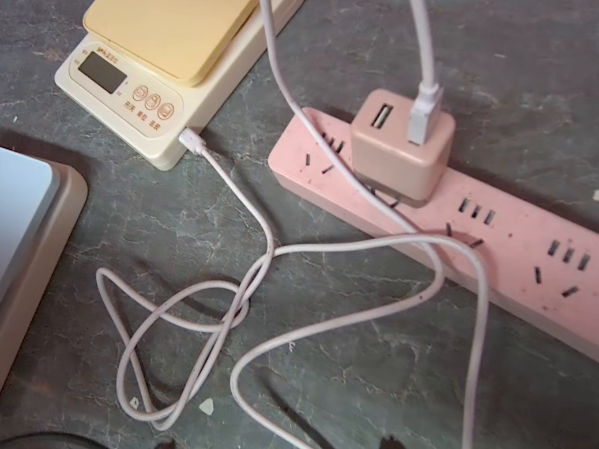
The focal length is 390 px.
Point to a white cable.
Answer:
(238, 194)

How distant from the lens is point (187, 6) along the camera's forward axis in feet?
0.916

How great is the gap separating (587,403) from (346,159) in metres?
0.161

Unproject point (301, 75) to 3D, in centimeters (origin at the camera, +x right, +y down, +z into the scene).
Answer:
(0.0, -9.8, 28.4)

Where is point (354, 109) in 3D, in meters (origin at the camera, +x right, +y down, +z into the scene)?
(0.035, -0.070, 0.266)

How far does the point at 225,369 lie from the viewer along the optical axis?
0.225 m

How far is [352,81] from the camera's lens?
0.274 metres

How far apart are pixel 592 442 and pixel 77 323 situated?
29.5 centimetres

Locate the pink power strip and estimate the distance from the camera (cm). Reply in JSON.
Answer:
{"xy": [561, 279], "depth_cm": 18.4}

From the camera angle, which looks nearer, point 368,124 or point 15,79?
point 368,124

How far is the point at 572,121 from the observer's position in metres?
0.238

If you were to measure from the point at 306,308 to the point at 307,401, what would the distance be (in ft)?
0.158

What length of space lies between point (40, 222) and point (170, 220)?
0.089 metres

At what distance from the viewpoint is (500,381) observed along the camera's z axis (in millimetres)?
199

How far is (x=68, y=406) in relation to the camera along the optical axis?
233mm

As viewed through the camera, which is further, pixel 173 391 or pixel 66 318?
pixel 66 318

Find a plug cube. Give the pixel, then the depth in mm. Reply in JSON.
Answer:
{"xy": [400, 151], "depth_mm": 171}

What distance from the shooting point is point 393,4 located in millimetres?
289

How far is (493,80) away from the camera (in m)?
0.255

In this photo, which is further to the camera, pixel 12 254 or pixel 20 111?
pixel 20 111
